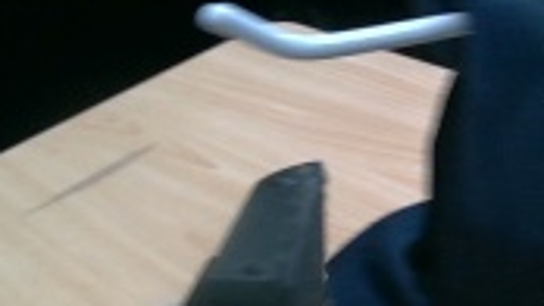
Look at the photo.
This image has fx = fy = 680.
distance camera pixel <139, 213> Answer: Roughly 40.8 cm.
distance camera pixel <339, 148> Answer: Roughly 43.9 cm.
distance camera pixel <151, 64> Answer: Roughly 140.0 cm.
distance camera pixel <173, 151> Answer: Roughly 45.8 cm.
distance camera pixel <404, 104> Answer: Roughly 47.8 cm.
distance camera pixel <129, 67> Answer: Roughly 136.6 cm.
